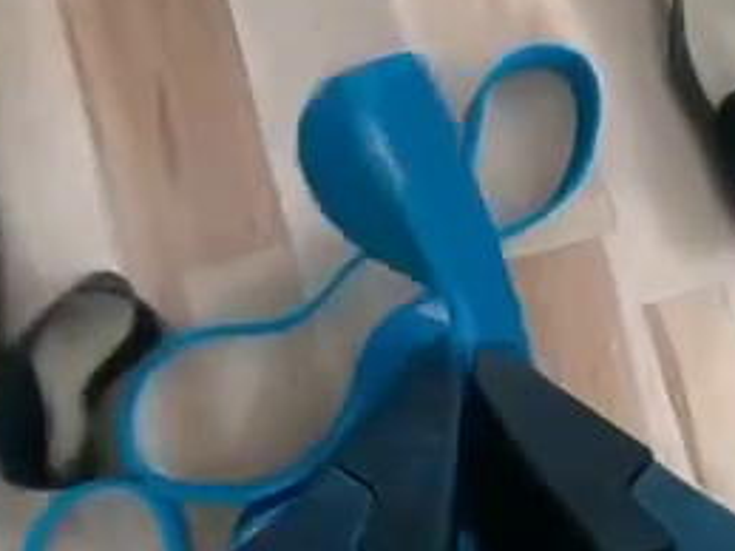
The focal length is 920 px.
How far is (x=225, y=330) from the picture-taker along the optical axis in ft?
0.769

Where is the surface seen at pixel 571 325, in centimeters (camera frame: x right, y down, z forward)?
(5.5, 1.3, 24.9)

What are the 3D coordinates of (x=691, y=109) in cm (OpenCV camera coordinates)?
(9.2, -4.7, 25.8)

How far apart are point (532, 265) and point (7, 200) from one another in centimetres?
13.8

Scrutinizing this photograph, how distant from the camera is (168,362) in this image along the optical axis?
234mm

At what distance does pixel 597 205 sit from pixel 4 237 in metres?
0.157

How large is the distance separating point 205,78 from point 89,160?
37 mm

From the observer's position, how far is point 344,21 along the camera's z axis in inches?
9.88

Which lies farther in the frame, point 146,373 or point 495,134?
point 495,134

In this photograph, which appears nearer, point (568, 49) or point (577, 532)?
point (577, 532)

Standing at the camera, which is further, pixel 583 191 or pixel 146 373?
pixel 583 191

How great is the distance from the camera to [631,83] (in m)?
0.258

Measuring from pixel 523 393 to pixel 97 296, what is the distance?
6.60 inches

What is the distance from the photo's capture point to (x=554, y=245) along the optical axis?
0.822ft

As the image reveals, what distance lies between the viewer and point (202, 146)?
0.242 m

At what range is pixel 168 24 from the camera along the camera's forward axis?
0.245 m

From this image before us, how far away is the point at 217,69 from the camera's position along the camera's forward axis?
24.5cm
